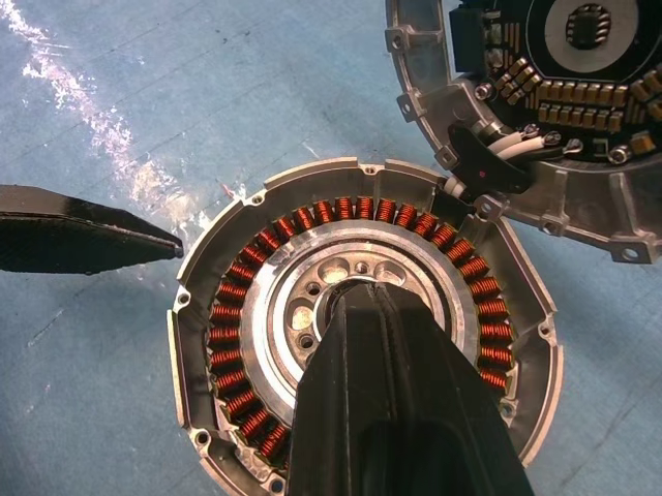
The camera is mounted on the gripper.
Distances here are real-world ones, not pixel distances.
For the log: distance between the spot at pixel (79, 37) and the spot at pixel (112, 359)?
6.9 in
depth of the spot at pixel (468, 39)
3.7 in
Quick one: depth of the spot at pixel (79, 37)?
8.3 in
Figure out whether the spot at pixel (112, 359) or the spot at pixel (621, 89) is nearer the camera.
the spot at pixel (621, 89)
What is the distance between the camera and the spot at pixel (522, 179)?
3.9 in
